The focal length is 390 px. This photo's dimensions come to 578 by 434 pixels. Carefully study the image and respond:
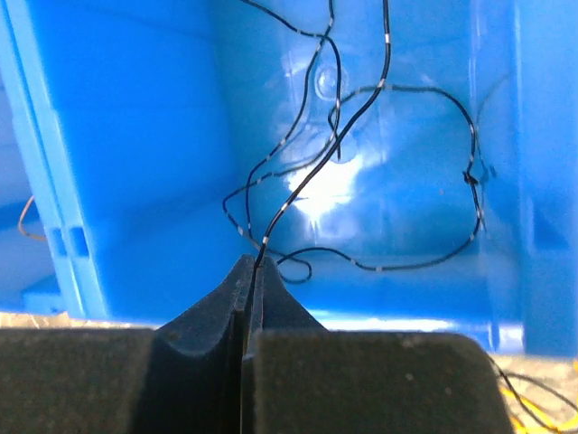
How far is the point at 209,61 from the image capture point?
0.208 meters

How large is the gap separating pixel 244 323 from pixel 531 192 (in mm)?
67

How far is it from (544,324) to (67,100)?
0.503 feet

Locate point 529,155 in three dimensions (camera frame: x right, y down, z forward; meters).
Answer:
(0.050, -0.013, 0.083)

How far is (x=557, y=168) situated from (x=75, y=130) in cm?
14.0

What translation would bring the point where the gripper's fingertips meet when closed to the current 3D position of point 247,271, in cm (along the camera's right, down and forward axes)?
(0.0, -0.1, -2.7)

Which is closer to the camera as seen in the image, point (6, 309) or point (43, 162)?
point (43, 162)

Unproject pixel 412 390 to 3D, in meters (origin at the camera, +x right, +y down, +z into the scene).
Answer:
(0.009, 0.013, 0.031)

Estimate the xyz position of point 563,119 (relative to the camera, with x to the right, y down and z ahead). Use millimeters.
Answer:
(54, -19, 80)

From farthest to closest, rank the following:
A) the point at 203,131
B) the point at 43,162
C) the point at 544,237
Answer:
the point at 203,131 → the point at 43,162 → the point at 544,237

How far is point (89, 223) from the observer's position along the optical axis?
0.136 meters

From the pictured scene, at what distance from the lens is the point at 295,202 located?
0.223 meters

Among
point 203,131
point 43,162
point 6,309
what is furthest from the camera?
point 6,309

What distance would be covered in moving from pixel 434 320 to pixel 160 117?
0.150 metres

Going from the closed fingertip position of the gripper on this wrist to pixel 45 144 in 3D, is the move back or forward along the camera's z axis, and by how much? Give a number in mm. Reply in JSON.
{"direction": "back", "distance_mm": 19}

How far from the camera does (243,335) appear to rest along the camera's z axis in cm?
7.7

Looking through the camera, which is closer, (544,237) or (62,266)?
(544,237)

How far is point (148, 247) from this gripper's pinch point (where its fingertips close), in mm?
48

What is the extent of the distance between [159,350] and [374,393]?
2.0 centimetres

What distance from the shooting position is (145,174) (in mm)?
162

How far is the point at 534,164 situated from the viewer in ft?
0.272

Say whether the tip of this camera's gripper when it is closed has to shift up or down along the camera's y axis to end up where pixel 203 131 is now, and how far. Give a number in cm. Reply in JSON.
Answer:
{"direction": "up", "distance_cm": 6.2}

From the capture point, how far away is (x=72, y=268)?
0.142 metres

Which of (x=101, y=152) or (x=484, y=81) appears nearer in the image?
(x=101, y=152)

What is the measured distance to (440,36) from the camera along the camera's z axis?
0.178m

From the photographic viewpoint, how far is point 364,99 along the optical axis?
0.196 meters

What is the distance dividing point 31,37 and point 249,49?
11.2cm
